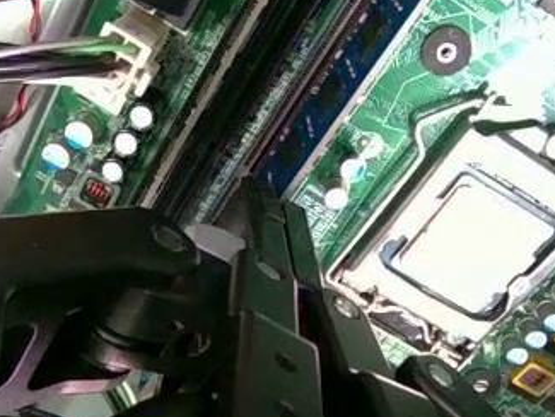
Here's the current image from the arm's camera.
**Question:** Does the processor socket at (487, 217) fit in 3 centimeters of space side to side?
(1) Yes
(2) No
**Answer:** 2

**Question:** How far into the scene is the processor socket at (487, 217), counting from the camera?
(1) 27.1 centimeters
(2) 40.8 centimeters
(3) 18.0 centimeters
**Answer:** 3

